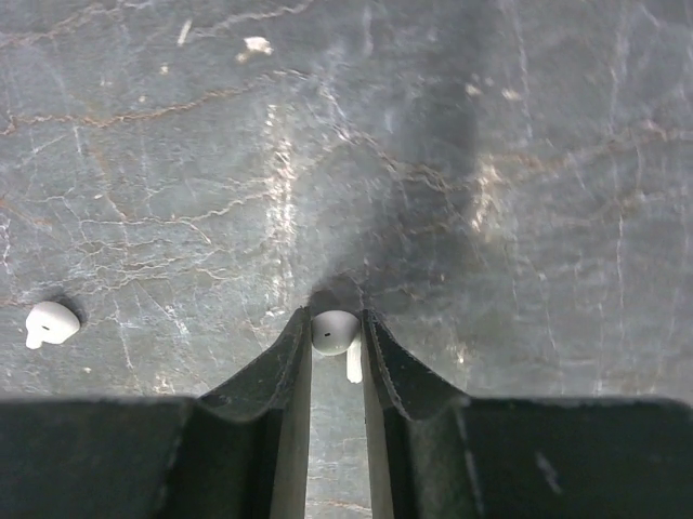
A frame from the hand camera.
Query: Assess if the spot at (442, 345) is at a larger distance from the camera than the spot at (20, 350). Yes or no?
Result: no
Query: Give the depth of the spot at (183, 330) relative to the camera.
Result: 168 millimeters from the camera.
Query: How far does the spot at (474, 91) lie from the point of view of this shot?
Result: 119 millimeters, roughly.
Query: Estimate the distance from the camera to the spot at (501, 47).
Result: Roughly 114 millimeters from the viewpoint.
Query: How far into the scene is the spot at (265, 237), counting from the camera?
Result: Estimated at 147 millimeters.
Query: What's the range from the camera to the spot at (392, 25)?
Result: The camera is 117 millimeters from the spot at (392, 25).
